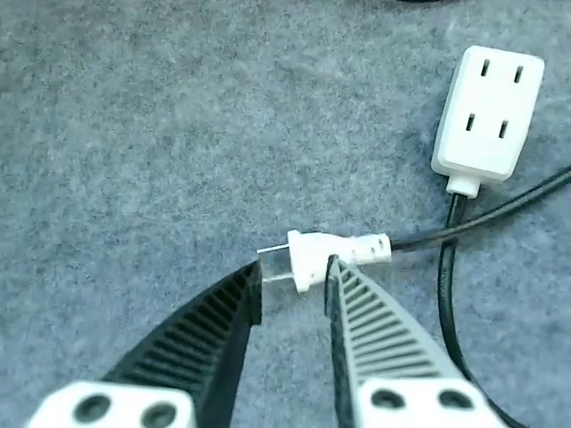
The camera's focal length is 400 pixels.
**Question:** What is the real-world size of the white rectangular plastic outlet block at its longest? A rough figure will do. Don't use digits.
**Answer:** six centimetres

